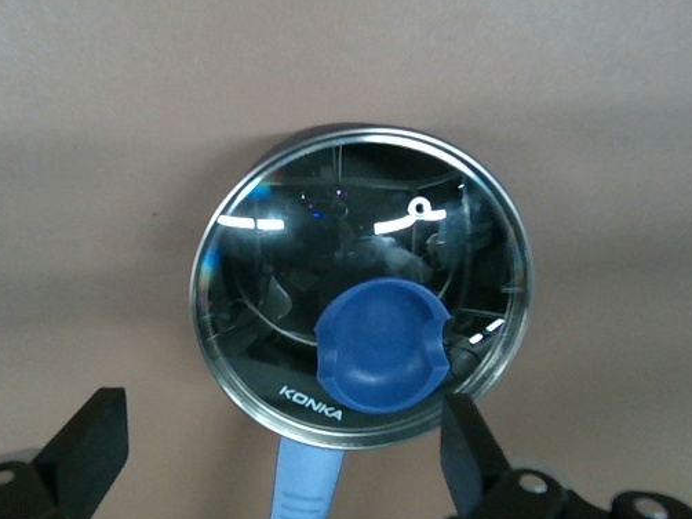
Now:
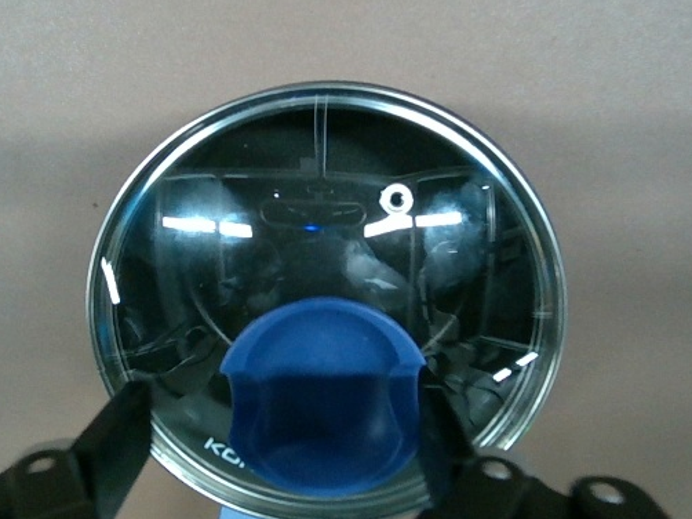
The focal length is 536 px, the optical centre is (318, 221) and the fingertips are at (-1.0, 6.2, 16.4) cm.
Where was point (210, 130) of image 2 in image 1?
[277, 166]
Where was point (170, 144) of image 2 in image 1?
[251, 177]
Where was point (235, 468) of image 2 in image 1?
[298, 407]
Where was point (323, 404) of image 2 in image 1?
[381, 349]
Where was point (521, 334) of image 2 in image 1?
[492, 304]
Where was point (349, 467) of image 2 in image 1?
[399, 390]
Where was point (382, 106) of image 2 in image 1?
[396, 141]
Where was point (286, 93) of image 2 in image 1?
[332, 137]
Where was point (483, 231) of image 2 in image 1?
[463, 225]
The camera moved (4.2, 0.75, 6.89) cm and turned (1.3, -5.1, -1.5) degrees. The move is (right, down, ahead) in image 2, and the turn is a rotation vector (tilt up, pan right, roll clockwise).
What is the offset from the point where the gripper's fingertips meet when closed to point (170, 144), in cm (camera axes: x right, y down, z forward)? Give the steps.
In image 1: (251, 177)
Lens distortion: small
Without the rotation = (251, 177) rotated by (-1.3, 5.1, 1.5) degrees = (300, 188)
Shift in x = 300 - 170 = 130 px
Pixels from centre = 300 - 318 = -18 px
Depth = (focal length · move right - pixels from centre · move ahead) / shift = (536 · 4.2 - (-18) · 6.89) / 130 = (2251.2 - (-124.02)) / 130 = 2375.22 / 130 = 18.3 cm
Right of the camera = (x - centre x) · depth / focal length = (170 - 318) · 18.3 / 536 = -5.1 cm
Down from the camera = (y - centre y) · depth / focal length = (144 - 221) · 18.3 / 536 = -2.6 cm
From the fingertips = (right, down, depth) - fingertips = (-5.1, -2.6, 18.3) - (-1.0, 6.2, 16.4) = (-4.1, -8.8, 1.9) cm
Would closing now pinch that exact spot? no
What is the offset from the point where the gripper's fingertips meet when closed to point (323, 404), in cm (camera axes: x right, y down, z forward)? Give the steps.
In image 1: (381, 349)
Lens distortion: small
Without the rotation = (381, 349) rotated by (-1.3, 5.1, 1.5) degrees = (427, 366)
Shift in x = 427 - 323 = 104 px
Pixels from centre = 427 - 318 = 109 px
Depth = (focal length · move right - pixels from centre · move ahead) / shift = (536 · 4.2 - 109 · 6.89) / 104 = (2251.2 - 751.01) / 104 = 1500.19 / 104 = 14.4 cm
Right of the camera = (x - centre x) · depth / focal length = (323 - 318) · 14.4 / 536 = 0.1 cm
Down from the camera = (y - centre y) · depth / focal length = (404 - 221) · 14.4 / 536 = 4.9 cm
From the fingertips = (right, down, depth) - fingertips = (0.1, 4.9, 14.4) - (-1.0, 6.2, 16.4) = (1.1, -1.3, -2.0) cm
Would closing now pinch that exact spot? maybe
